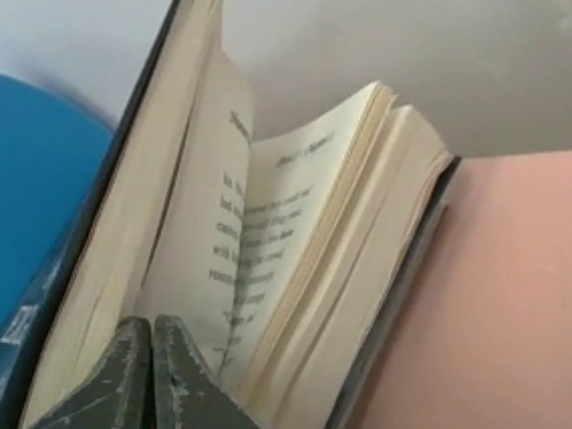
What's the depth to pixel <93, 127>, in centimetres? 27.3 centimetres
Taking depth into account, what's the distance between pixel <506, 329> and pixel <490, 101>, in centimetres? 11.9 centimetres
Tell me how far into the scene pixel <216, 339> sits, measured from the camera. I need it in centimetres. 16.1 centimetres
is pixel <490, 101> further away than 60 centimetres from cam No
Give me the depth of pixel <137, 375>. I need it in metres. 0.108 metres
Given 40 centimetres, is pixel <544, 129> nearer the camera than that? Yes
